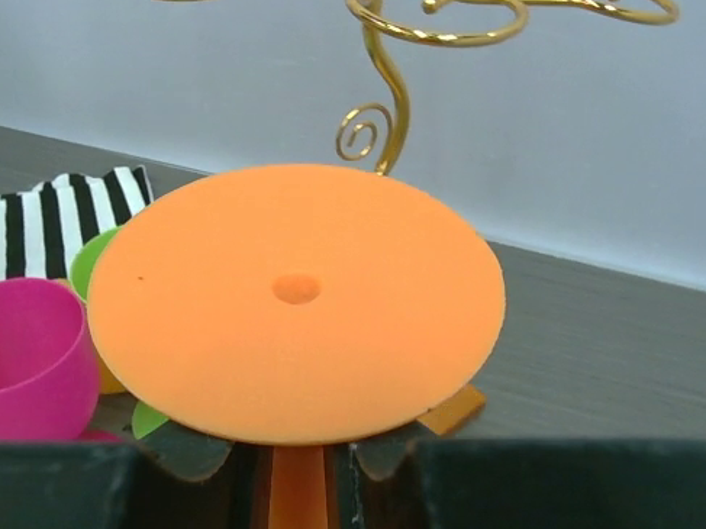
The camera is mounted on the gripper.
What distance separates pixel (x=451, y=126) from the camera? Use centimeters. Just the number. 60.4
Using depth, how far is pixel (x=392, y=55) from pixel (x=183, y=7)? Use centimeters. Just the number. 23.1
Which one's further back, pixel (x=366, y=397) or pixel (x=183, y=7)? pixel (x=183, y=7)
